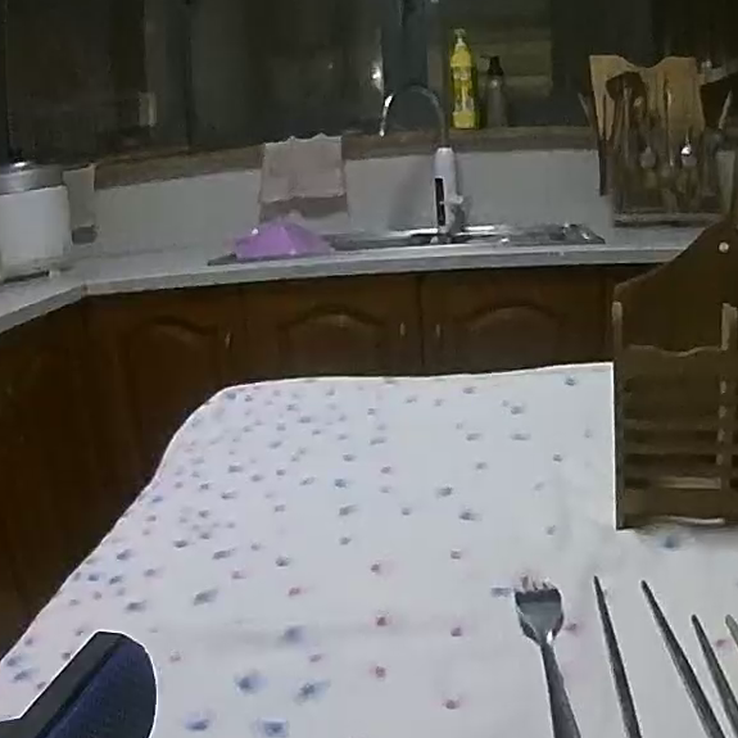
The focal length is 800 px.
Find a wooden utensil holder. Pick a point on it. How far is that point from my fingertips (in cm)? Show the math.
Where the fingertips would meet: pixel (472, 615), depth ~ 13.1 cm
Wooden utensil holder: pixel (729, 430), depth ~ 46.3 cm
Forward = object depth - fingertip depth = 46.3 - 13.1 = 33.2 cm
Right of the fingertips ~ 15.5 cm
Down from the fingertips ~ -2.1 cm
Straight-line distance = sqrt(forward**2 + right**2 + down**2) = sqrt(33.2**2 + 15.5**2 + (-2.1)**2) = 36.7 cm
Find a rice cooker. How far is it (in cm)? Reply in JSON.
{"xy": [23, 199], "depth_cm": 159.2}
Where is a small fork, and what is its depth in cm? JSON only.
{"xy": [537, 598], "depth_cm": 41.1}
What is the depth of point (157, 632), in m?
0.386
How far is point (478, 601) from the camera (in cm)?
41.2
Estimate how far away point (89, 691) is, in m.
0.086
